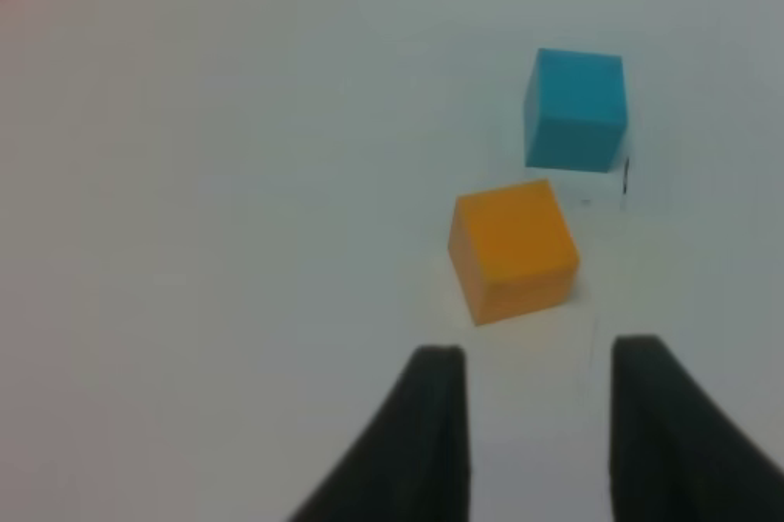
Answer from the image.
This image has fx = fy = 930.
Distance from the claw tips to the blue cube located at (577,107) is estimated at 30.2 centimeters.
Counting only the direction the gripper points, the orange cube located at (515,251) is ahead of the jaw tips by 22.6 centimeters.
